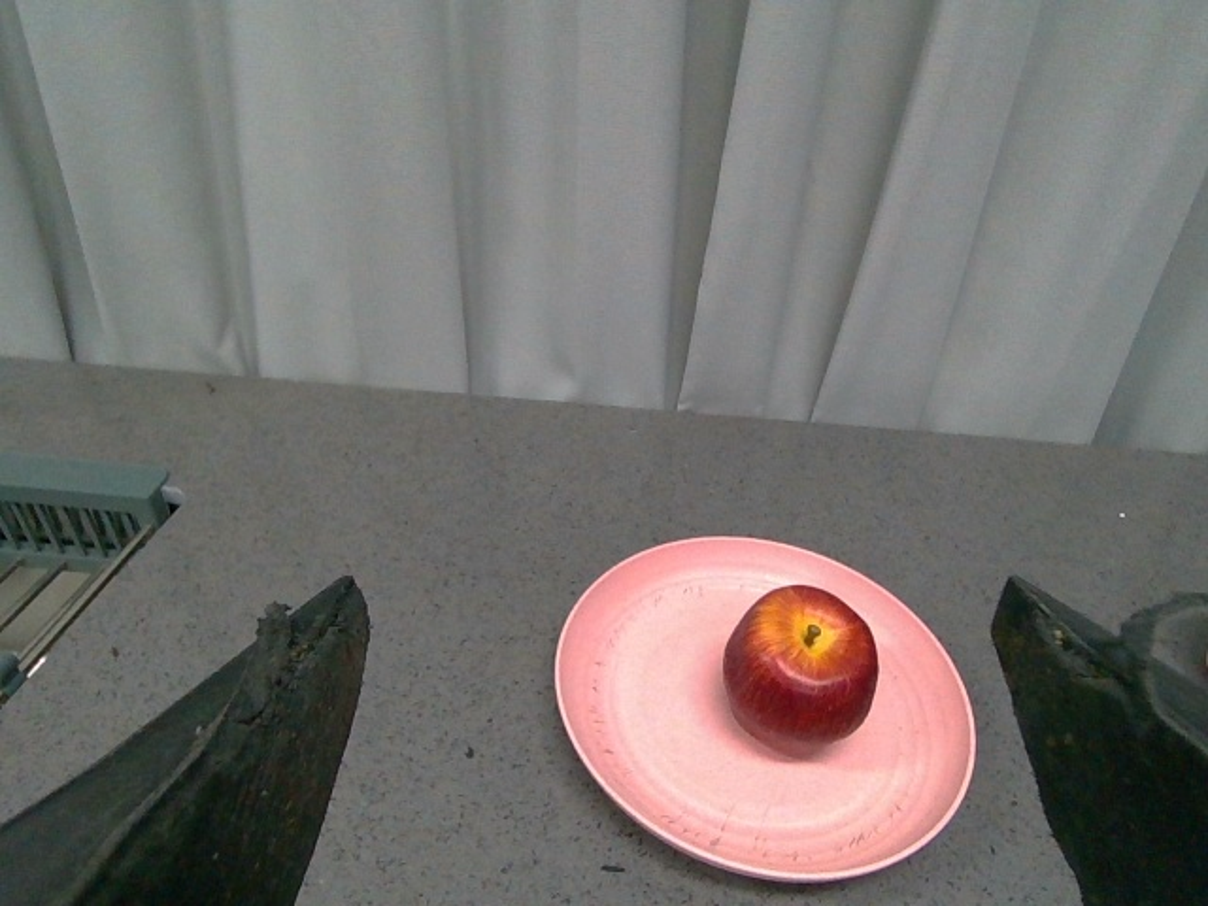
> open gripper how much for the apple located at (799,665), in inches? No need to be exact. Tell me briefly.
The breadth of the apple located at (799,665) is about 3 inches.
